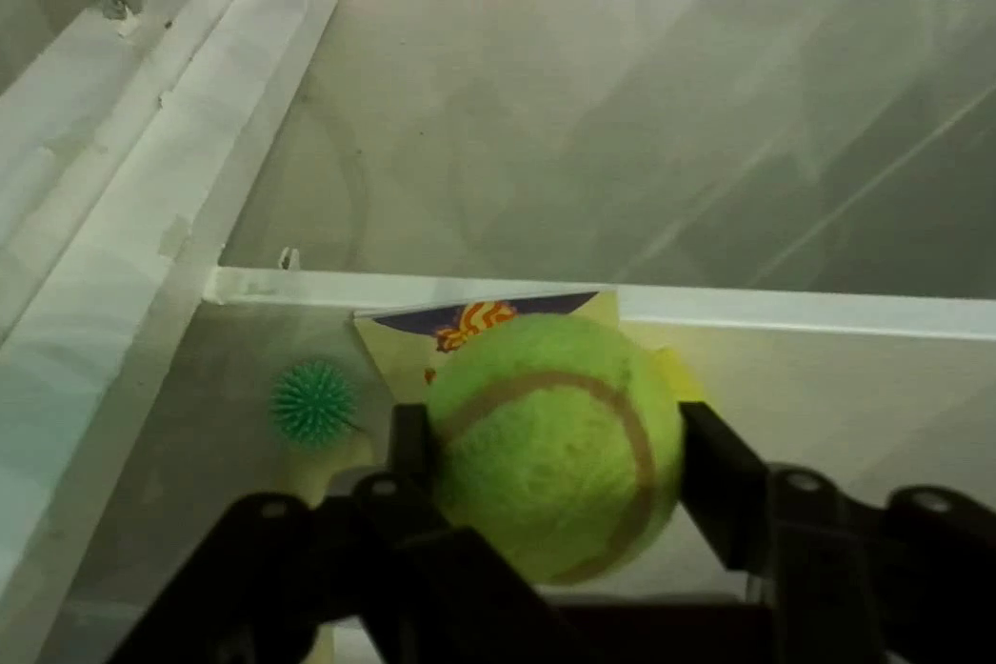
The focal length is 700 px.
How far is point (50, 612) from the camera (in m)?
0.202
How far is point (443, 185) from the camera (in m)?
0.563
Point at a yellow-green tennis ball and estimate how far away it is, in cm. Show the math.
Location: (555, 448)
Edge pixels: (440, 448), (683, 435)
Span in the image = √((683 - 440)² + (448 - 435)²) = 243 px
Actual span ≈ 5.3 cm
Distance = focal length · actual span / span in the image = 700 · 5.3 / 243 = 15.3 cm
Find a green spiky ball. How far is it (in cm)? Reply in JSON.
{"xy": [314, 402], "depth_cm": 30.1}
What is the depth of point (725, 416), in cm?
30.1
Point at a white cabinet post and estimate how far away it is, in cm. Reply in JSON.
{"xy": [127, 277], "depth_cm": 25.7}
